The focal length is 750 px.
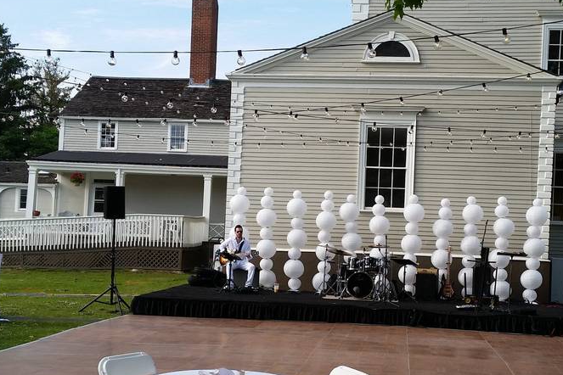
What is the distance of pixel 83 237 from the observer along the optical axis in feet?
72.0

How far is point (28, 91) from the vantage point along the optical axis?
49.5 m

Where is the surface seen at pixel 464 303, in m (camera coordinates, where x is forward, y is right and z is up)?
(13.68, 3.32, -2.11)

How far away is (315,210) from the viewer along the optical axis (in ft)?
51.8

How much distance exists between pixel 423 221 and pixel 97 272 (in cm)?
986

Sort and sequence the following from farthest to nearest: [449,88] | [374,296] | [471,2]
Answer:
[471,2], [449,88], [374,296]

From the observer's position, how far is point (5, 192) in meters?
29.6

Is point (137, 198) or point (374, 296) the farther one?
point (137, 198)

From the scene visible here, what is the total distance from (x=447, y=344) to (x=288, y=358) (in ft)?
9.06

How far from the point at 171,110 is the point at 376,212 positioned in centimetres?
1351

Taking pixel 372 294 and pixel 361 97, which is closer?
pixel 372 294

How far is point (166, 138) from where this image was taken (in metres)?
26.2

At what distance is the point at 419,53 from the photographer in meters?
15.9

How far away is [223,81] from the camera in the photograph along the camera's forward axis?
28033 mm

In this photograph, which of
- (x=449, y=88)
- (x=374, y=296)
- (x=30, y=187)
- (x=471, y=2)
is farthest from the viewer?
(x=30, y=187)

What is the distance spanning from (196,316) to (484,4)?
450 inches

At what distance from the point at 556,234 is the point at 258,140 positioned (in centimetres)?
770

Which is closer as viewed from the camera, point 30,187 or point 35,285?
point 35,285

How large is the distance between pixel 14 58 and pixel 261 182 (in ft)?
128

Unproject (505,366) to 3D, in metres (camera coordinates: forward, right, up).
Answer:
(8.95, 2.67, -2.15)

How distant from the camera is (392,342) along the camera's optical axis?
10507 mm

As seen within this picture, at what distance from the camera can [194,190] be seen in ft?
83.8

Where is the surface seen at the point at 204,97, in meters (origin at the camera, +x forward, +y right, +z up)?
(27.10, -2.80, 3.24)
